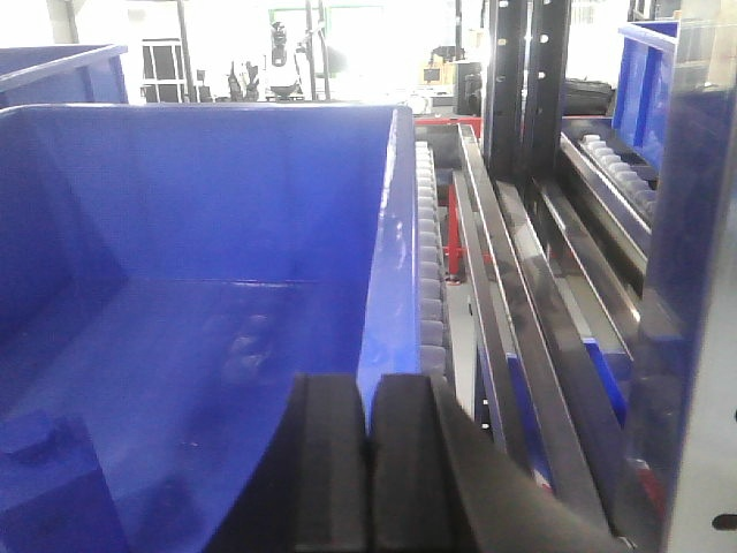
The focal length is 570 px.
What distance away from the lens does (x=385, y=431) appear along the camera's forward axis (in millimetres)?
94

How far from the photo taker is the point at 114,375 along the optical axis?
43.2 centimetres

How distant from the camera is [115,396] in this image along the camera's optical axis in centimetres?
40.9

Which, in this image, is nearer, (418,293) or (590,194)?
(418,293)

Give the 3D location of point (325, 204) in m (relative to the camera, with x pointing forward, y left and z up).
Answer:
(0.502, 0.038, 0.046)

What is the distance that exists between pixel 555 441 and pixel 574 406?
0.123 ft

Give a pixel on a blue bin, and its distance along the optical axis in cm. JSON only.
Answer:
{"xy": [399, 265], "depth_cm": 23.0}

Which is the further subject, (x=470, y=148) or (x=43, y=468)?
(x=470, y=148)

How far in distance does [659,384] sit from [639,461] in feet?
0.187

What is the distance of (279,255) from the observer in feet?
1.730

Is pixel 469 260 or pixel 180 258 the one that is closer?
pixel 180 258

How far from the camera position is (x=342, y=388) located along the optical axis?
0.104m

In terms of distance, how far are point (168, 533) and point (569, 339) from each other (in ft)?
0.977

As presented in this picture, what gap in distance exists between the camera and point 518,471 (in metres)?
0.083

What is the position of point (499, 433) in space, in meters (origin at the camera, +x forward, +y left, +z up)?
(0.379, -0.087, -0.118)

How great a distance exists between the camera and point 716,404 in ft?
0.729

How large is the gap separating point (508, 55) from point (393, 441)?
771mm

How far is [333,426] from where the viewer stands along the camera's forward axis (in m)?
0.094
